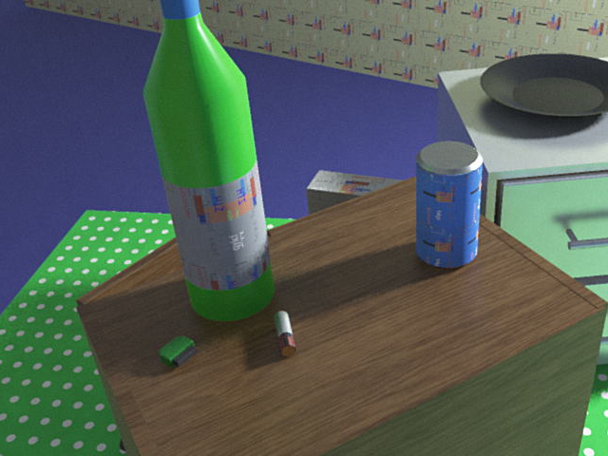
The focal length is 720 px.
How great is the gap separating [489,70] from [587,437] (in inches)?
21.01

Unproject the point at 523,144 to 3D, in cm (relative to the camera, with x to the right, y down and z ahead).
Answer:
(28.0, -10.6, 90.9)

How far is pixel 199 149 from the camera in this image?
61.7cm

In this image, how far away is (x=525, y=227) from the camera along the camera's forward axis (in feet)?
2.929

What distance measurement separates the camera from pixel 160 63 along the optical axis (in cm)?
60.0

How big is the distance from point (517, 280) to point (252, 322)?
0.275 metres

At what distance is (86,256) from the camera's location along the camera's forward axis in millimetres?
1399

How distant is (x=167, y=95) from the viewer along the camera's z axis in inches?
23.54

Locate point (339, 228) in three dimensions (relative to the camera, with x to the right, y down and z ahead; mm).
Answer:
(42, 1, 843)

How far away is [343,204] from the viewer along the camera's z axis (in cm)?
88.5

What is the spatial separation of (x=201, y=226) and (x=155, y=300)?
141mm

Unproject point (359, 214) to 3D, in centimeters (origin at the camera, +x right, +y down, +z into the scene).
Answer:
(6.7, -1.7, 86.5)

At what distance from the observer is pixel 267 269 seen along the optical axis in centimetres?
72.6

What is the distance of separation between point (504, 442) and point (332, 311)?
218mm

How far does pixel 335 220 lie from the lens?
2.813 feet

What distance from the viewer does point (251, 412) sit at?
2.046 feet
